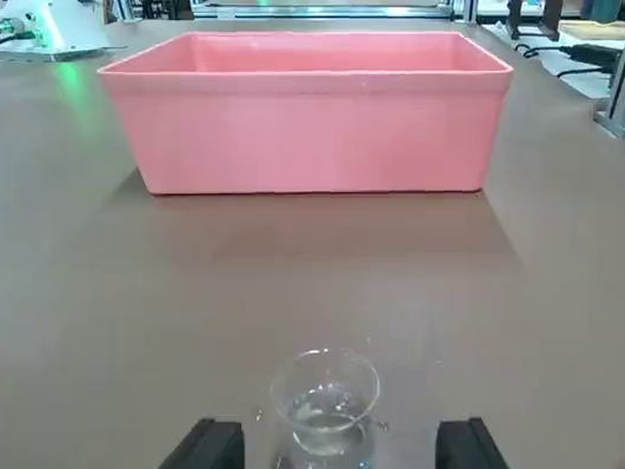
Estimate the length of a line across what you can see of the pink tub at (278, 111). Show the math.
Physical size ≈ 30.0 cm
Edge pixels: (119, 114), (501, 109)
Size in the image = sqrt((501 - 119)^2 + (114 - 109)^2) = 382 px
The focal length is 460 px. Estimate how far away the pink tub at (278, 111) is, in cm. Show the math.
Depth = focal length * physical size / size in the image = 460 * 30.0 / 382 = 36.1 cm
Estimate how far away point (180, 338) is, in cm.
25.3
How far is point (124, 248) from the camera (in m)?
0.332
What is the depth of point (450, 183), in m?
0.402
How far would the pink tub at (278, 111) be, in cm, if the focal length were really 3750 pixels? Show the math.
Depth = focal length * physical size / size in the image = 3750 * 30.0 / 382 = 294.5 cm
